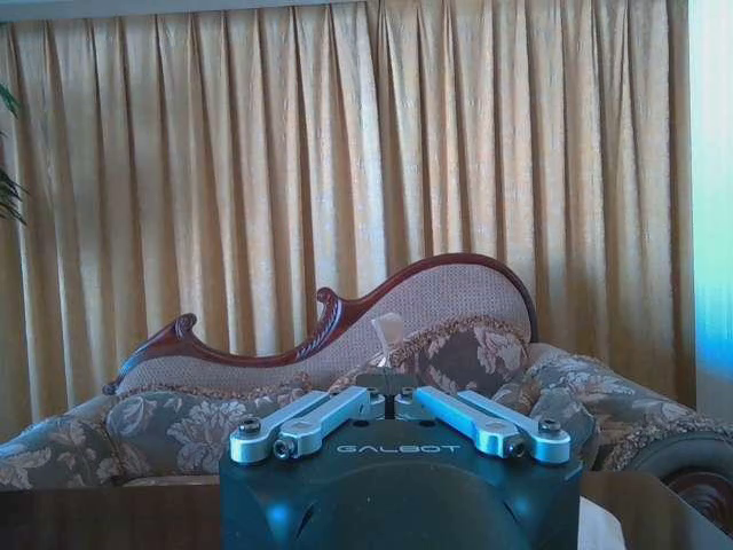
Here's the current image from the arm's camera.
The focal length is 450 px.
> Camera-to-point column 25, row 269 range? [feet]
7.5 ft.
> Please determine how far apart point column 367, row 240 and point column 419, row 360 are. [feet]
2.9 ft.
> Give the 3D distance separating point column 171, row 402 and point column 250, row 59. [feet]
5.5 ft.
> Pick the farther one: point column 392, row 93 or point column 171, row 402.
Point column 392, row 93.
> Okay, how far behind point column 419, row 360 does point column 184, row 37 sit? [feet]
2.5 ft.
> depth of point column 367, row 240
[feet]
7.3 ft.
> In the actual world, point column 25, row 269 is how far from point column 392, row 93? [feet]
6.8 ft.
